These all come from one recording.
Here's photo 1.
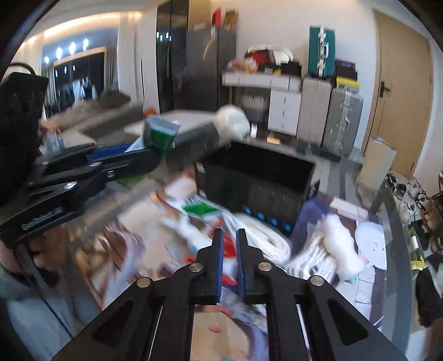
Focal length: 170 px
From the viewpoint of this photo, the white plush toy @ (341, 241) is 0.18 m away.
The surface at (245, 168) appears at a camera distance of 0.37 m.
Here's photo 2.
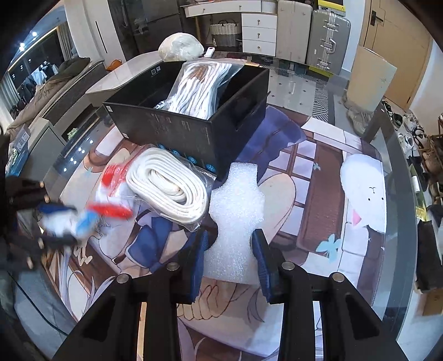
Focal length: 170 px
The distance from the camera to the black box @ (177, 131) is 0.13 m.
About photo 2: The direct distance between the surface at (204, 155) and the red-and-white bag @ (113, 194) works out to 0.10 m.
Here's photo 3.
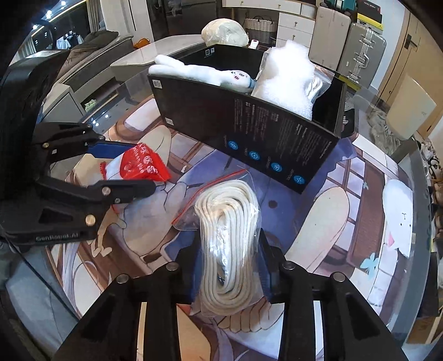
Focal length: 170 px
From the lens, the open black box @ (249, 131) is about 0.12 m away.
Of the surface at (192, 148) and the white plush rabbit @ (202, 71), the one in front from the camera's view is the white plush rabbit @ (202, 71).
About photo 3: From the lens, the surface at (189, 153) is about 0.17 m away.
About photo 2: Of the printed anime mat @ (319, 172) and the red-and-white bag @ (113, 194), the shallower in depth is the red-and-white bag.
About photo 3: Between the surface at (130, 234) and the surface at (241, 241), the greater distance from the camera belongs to the surface at (130, 234).
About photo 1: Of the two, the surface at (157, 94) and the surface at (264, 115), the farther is the surface at (157, 94).
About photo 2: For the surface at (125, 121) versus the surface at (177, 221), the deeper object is the surface at (125, 121).
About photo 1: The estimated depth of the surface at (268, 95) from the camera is 1.69 m.
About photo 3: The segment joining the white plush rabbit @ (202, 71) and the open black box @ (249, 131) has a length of 0.08 m.
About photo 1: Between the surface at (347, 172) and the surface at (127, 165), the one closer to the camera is the surface at (127, 165).
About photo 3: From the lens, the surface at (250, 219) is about 0.11 m away.
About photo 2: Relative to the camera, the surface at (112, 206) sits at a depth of 0.13 m.
